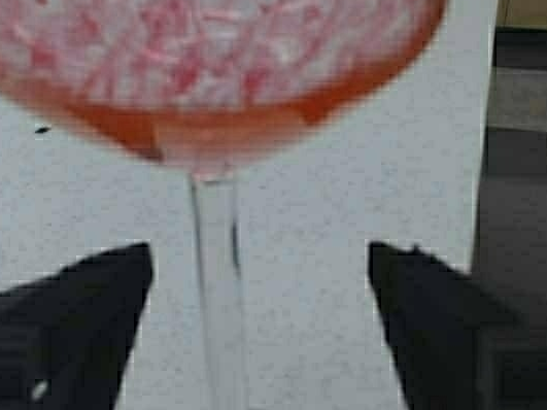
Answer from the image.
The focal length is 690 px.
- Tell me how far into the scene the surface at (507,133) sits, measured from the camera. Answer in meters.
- Looks like 2.325 m.
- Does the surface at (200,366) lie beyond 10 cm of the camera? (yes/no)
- yes
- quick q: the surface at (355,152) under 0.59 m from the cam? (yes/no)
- yes
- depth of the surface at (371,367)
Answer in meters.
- Close to 0.225 m.
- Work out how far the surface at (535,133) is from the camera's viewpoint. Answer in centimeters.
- 230.5 cm.
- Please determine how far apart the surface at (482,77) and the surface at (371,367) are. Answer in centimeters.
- It comes to 27.9 cm.
